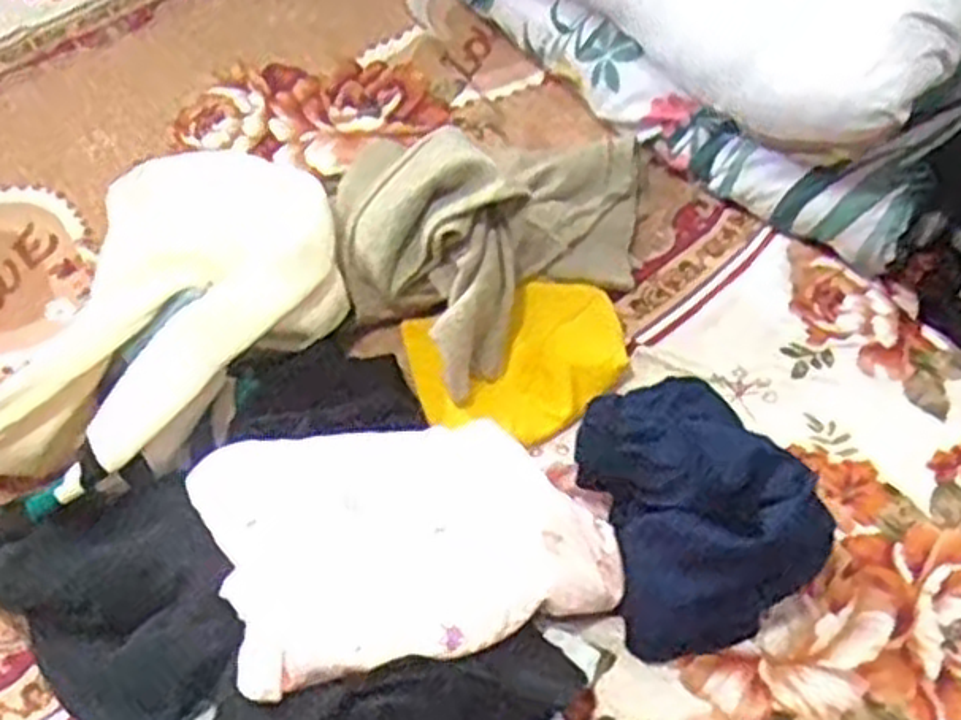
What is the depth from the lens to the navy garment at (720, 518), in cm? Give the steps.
Opposite edges: (668, 379), (748, 638)
Actual size across the line of sight ~ 19.8 cm
Size in pixels = sqrt((748 - 668)**2 + (638 - 379)**2) = 271 px
Focal length ~ 1020 px
Depth = focal length * actual size / size in pixels = 1020 * 19.8 / 271 = 74.5 cm
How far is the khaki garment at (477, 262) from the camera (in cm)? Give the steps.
Opposite edges: (338, 264), (632, 264)
Actual size across the line of sight ~ 25.5 cm
Size in pixels = 632 - 338 = 294 px
Depth = focal length * actual size / size in pixels = 1020 * 25.5 / 294 = 88.5 cm
